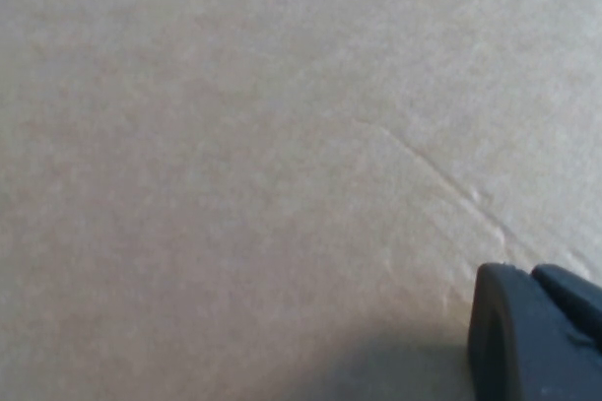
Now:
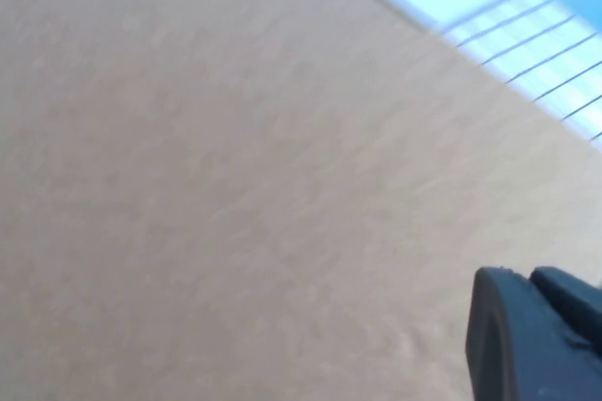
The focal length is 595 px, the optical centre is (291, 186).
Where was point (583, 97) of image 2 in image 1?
out of view
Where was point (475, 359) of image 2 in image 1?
on the gripper
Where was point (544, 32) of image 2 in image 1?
out of view
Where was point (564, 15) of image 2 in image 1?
out of view
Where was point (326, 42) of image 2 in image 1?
out of view
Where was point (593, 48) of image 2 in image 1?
out of view
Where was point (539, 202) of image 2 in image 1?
out of view
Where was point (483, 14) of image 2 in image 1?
out of view
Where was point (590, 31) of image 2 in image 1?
out of view
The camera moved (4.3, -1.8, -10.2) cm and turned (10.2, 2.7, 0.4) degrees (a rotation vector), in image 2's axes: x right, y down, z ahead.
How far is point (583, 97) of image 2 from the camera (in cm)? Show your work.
In image 1: out of view, so can't triangulate
Depth by eye ≈ 81.2 cm
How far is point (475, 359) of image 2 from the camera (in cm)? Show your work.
In image 1: it moves with the camera, so can't triangulate
Depth by eye ≈ 11.3 cm
